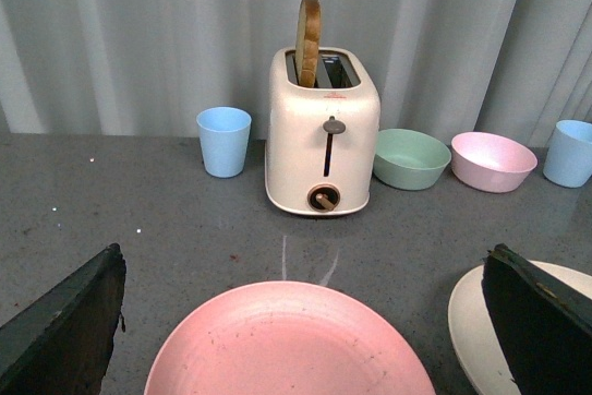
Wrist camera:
Relative to the camera, the pink plate at <279, 352> sits at a depth of 398 millimetres.
In the wrist view, the vertical jog that puts the tool tip in line with the pink plate at <279, 352> is 276 millimetres down.
